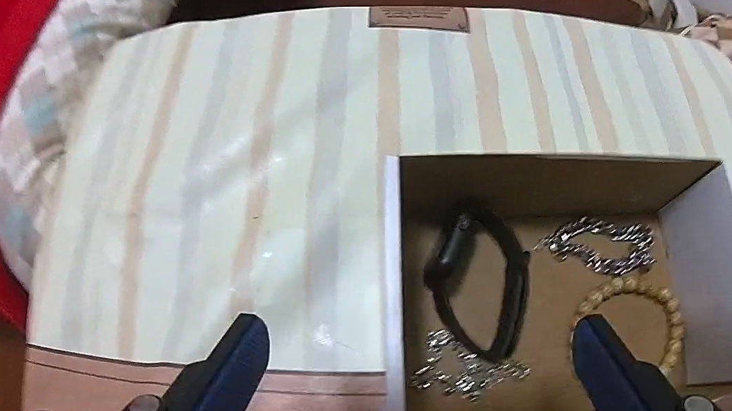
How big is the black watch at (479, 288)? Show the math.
Physical span ~ 6.2 cm
Endpoints: (456, 338), (509, 226)
Span in pixels = sqrt((509 - 456)**2 + (338 - 226)**2) = 124 px
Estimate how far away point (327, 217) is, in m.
0.227
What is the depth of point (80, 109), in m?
0.250
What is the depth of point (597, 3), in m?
0.977
